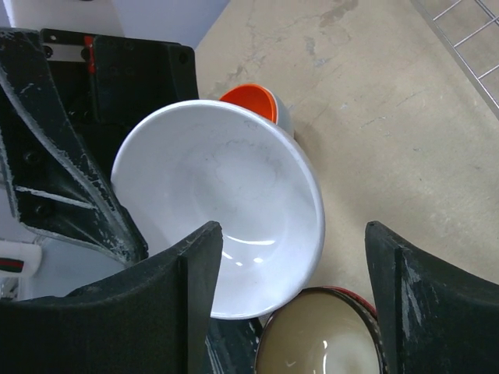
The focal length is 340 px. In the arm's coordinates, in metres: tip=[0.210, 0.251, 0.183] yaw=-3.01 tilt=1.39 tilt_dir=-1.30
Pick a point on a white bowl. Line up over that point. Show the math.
White bowl: pixel (211, 165)
Where the gripper would land: (310, 234)
Offset right in the image ≈ -0.041 m
Offset up in the image ≈ 0.039 m
Image right, in the arm's axes = (cos(yaw), sin(yaw)) = (cos(-3.01), sin(-3.01)) = (-0.991, -0.131)
Image up, in the arm's axes = (-sin(yaw), cos(yaw)) = (0.131, -0.991)
Move = offset right * image right + offset up * image up = -0.041 * (-0.991, -0.131) + 0.039 * (0.131, -0.991) = (0.046, -0.033) m
Target = tip + move = (0.210, 0.251) + (0.046, -0.033) = (0.256, 0.218) m
Length of the move = sqrt(0.046^2 + (-0.033)^2) = 0.057 m
Lined up before the move (within 0.02 m)? 0.057 >= 0.02, so no
